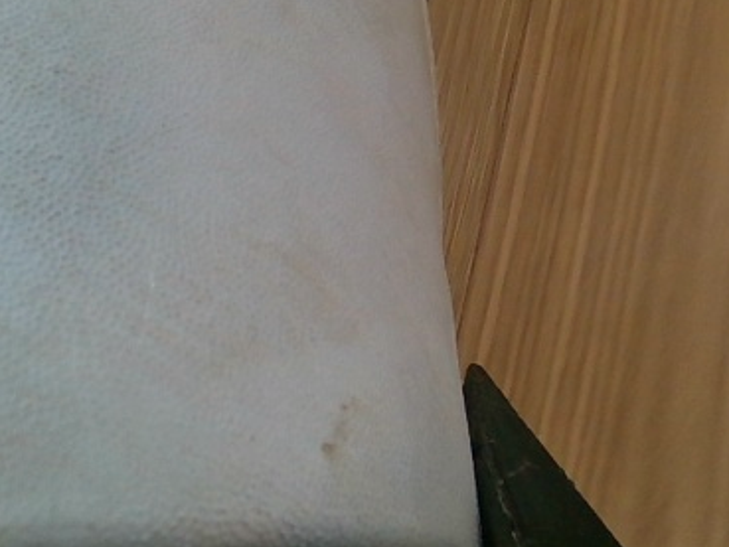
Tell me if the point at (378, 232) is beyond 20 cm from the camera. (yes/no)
no
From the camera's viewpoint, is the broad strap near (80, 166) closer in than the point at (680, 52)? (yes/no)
yes
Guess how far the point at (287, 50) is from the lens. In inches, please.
It's 2.8 in away.
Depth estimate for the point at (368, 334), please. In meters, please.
Its depth is about 0.069 m.
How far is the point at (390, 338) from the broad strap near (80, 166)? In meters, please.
approx 0.030 m
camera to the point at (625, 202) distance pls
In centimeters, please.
Approximately 26.7 cm.
